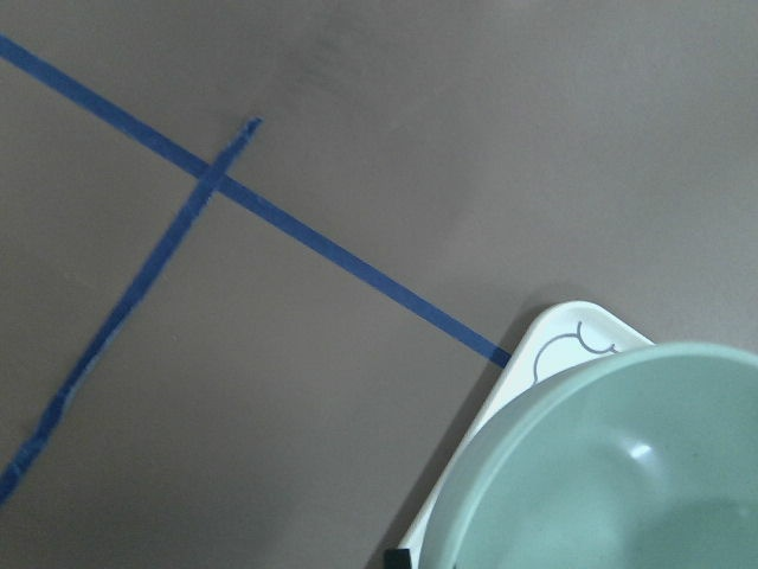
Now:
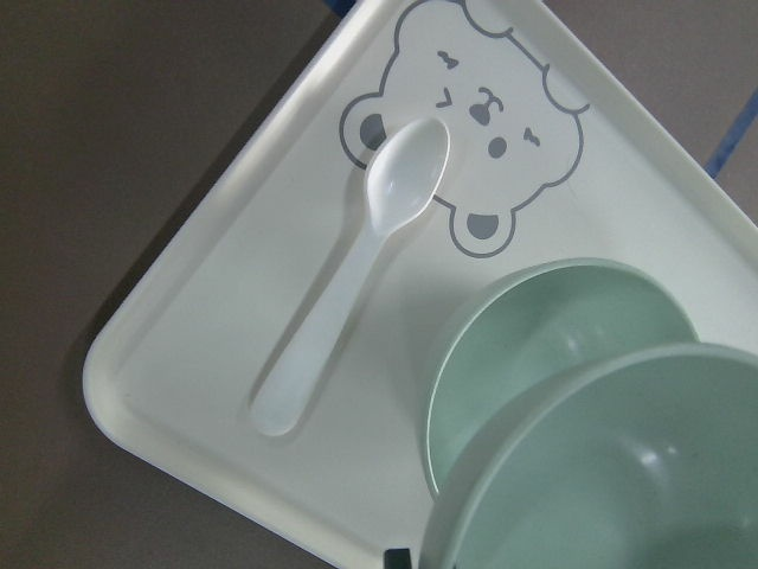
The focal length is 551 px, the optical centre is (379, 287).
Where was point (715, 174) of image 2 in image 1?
out of view
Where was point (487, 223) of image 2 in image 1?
hidden
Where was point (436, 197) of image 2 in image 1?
hidden
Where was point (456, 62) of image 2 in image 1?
hidden
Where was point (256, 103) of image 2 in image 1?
[451, 442]
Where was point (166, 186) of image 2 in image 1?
[397, 511]
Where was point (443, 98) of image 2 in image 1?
hidden
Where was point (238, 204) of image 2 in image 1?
hidden
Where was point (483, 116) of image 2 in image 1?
hidden
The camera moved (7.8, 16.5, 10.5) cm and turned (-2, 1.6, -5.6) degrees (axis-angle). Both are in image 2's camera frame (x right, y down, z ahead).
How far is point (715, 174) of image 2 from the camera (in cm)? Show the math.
Match in image 1: out of view, so can't triangulate
Depth by eye ≈ 30.2 cm
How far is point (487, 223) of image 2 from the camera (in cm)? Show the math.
Match in image 1: hidden, so can't triangulate
Depth by eye ≈ 26.9 cm
